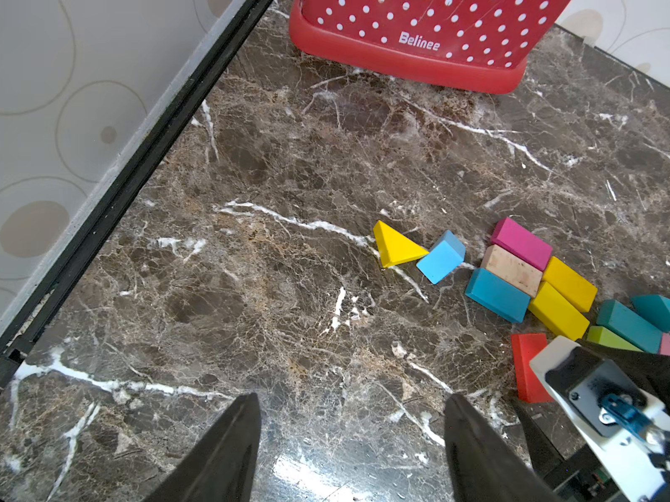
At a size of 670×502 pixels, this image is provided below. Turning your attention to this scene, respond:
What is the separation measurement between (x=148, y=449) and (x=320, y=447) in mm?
146

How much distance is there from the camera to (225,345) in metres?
0.267

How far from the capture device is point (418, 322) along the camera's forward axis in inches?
11.17

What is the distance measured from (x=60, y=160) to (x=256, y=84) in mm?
204

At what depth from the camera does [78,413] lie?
249mm

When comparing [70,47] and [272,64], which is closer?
[70,47]

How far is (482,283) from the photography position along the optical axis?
11.13 inches

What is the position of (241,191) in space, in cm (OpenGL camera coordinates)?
(-9.7, 5.8, -29.7)

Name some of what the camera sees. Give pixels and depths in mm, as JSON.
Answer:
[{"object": "light-blue wedge", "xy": [443, 258], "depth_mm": 279}, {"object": "yellow wedge", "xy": [396, 248], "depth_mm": 267}, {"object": "counter", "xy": [255, 282], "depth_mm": 280}]

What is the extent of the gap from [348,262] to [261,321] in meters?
0.101

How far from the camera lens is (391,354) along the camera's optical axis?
27.5 centimetres

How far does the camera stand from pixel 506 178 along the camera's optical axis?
0.325m

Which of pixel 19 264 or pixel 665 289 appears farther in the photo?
pixel 665 289

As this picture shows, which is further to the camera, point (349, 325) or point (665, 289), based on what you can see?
point (665, 289)

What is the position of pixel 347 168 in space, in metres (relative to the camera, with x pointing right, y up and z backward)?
(0.014, 0.085, -0.311)

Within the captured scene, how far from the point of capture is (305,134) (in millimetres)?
316

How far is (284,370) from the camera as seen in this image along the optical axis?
266mm

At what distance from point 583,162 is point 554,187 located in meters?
0.058
